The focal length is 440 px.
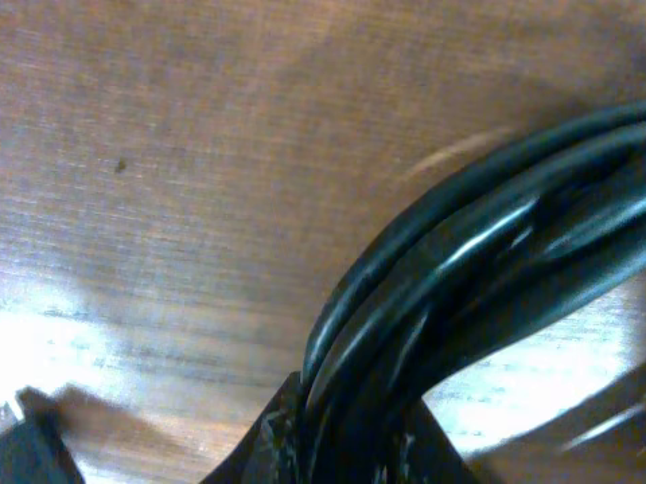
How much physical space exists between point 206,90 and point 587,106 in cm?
7.7

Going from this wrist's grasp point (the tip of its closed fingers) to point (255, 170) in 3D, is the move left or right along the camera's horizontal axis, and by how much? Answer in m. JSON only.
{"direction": "left", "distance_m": 0.021}

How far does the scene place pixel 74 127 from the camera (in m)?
0.094

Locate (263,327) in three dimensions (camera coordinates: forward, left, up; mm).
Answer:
(98, 13, -19)

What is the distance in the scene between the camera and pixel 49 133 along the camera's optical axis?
95mm

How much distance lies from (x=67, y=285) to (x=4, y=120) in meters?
0.036

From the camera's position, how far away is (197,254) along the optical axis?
96 millimetres

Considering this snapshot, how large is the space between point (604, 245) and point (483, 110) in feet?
0.118

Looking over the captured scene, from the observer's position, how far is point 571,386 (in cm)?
9.3

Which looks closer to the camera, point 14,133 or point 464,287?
point 464,287

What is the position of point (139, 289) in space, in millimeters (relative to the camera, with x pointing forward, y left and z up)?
(99, 40, -10)

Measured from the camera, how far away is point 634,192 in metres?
0.062

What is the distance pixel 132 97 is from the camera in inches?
3.61

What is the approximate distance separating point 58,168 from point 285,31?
55 millimetres

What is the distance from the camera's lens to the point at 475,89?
85mm

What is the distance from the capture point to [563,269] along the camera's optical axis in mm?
67

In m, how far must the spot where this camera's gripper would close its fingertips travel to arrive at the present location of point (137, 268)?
0.055

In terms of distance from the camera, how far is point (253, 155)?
9.1cm

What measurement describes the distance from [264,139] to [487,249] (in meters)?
0.049

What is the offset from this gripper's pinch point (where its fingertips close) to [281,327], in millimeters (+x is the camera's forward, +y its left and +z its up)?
(2, 16, 15)

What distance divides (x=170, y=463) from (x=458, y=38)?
0.114 meters

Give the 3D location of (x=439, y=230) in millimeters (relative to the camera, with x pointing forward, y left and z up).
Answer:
(74, -20, 2)

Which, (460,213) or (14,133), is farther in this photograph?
(14,133)

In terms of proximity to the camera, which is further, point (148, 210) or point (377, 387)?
point (148, 210)
